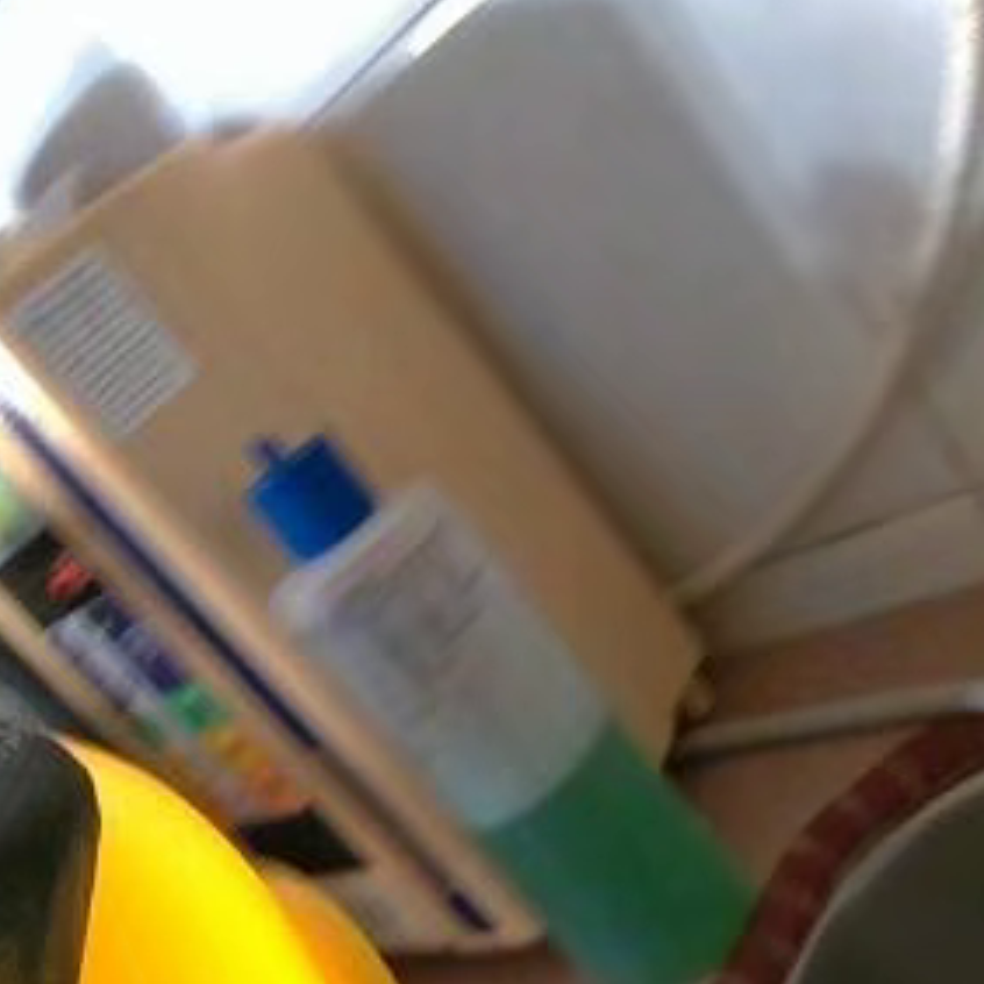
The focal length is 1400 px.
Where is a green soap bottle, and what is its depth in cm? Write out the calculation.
Pixel: (486, 748)
Edge pixels: (414, 780), (573, 655)
Span in pixels = sqrt((573 - 414)**2 + (780 - 655)**2) = 202 px
Actual span ~ 5.9 cm
Depth = focal length * actual span / span in pixels = 1400 * 5.9 / 202 = 40.9 cm
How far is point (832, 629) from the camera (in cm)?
54.1
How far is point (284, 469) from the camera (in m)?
0.388
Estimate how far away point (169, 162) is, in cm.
43.7
